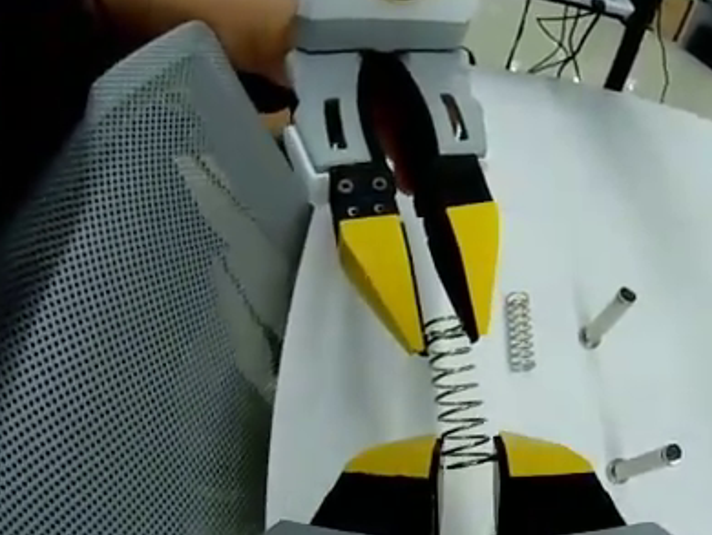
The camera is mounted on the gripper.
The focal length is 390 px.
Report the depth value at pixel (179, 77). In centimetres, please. About 19.8 centimetres
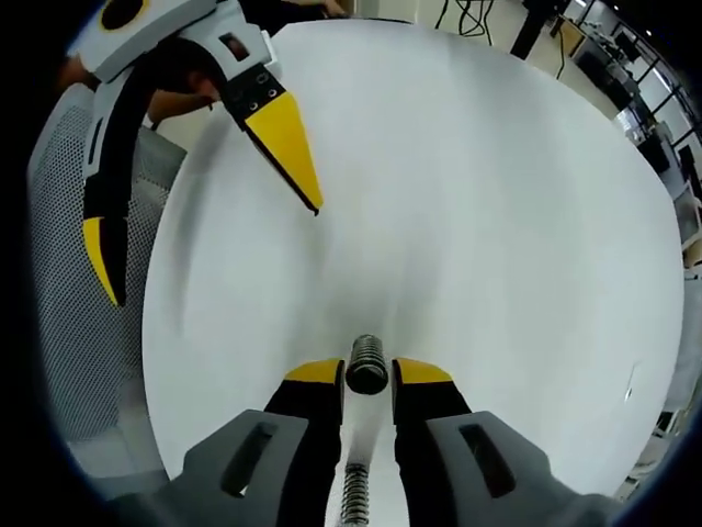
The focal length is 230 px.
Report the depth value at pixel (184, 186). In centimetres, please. About 15.6 centimetres
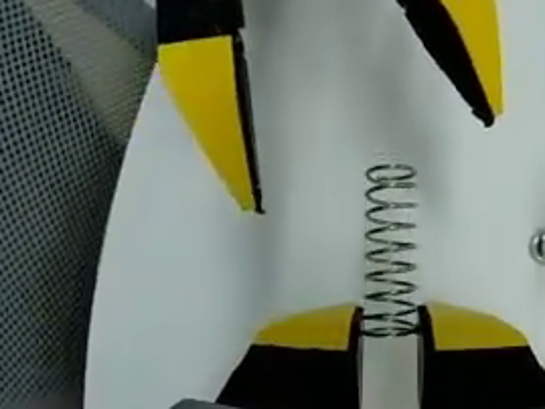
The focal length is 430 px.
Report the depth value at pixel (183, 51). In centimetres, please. About 10.3 centimetres
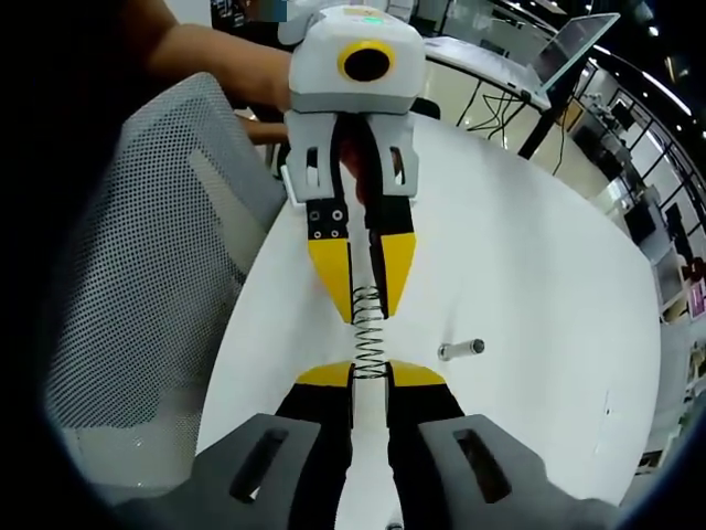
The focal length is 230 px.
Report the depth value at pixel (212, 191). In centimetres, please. About 18.7 centimetres
